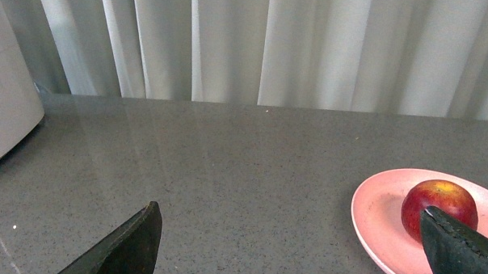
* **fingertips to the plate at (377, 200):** 39 cm
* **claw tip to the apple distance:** 33 cm
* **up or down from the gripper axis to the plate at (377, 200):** down
